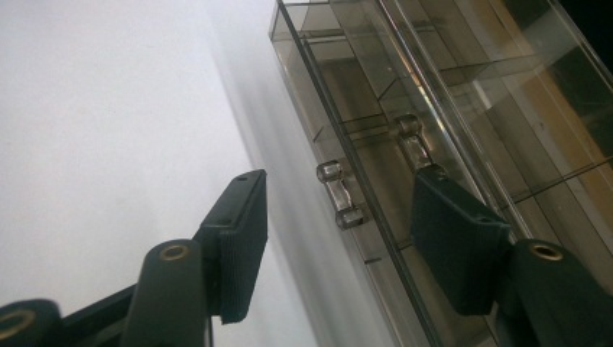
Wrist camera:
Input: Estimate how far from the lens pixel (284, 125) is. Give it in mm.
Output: About 218 millimetres.
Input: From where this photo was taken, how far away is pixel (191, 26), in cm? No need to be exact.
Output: About 23 centimetres.
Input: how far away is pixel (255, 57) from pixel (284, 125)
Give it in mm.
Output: About 60 millimetres.
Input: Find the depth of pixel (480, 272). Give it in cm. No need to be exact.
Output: About 7 centimetres.
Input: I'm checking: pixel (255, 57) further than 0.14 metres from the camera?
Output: Yes.
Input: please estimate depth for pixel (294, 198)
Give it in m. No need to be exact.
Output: About 0.20 metres.
